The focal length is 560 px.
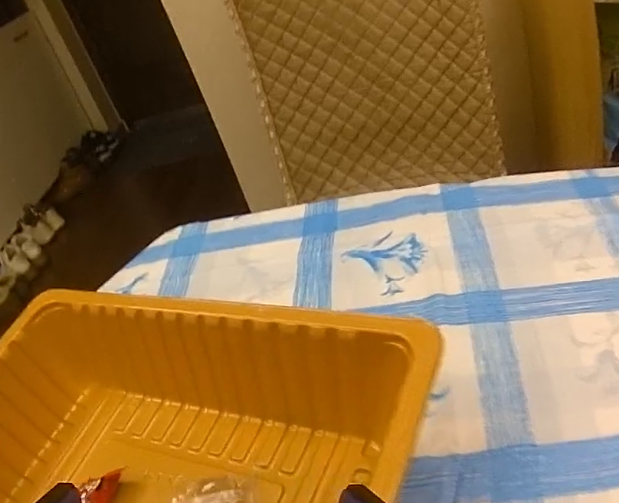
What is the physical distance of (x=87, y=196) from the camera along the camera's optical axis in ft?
8.41

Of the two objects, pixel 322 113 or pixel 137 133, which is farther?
pixel 137 133

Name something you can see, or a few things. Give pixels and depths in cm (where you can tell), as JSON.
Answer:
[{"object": "clear-wrapped sweet", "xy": [215, 498]}, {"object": "orange plastic tray", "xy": [227, 318], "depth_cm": 29.1}, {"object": "blue-checked tablecloth", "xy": [594, 364], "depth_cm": 28.7}, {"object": "red-wrapped candy", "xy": [100, 501], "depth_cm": 27.1}]

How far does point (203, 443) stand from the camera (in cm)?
30.7

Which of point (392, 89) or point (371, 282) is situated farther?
point (392, 89)

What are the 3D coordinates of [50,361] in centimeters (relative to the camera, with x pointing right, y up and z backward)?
(-17.2, -7.1, -34.9)

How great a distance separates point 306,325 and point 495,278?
15.2 centimetres

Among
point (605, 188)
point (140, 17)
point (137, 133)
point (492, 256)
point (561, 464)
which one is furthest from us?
point (137, 133)

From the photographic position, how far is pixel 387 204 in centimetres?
45.4

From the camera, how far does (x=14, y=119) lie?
7.662 ft

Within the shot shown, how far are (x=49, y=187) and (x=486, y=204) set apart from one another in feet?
8.23

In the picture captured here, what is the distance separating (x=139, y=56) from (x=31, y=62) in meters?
0.59

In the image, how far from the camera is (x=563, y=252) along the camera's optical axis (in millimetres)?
363

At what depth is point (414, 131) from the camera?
103.5 cm

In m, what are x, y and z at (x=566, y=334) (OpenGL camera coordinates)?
(0.151, -0.042, -0.308)

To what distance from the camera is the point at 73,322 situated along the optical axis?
0.35 metres

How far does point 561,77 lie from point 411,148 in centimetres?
32.0

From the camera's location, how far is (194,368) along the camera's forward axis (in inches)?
12.52
